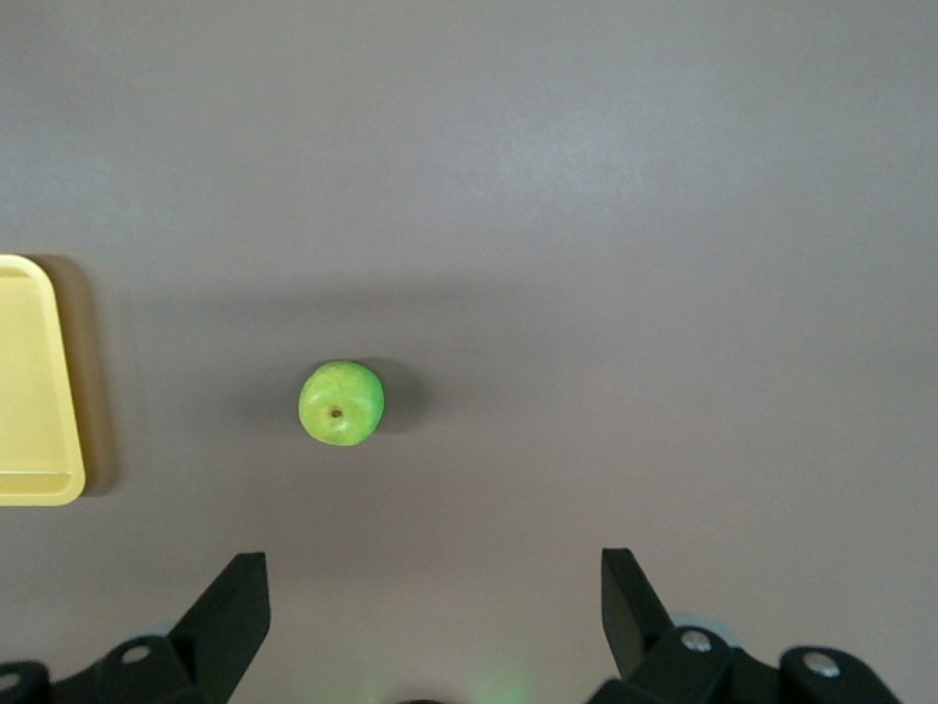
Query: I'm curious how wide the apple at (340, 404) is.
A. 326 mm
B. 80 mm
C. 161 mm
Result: B
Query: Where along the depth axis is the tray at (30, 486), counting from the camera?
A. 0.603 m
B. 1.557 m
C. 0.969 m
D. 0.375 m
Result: A
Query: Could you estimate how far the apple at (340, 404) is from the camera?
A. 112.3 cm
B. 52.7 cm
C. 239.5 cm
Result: B
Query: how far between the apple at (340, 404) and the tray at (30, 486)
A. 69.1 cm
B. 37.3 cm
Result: B
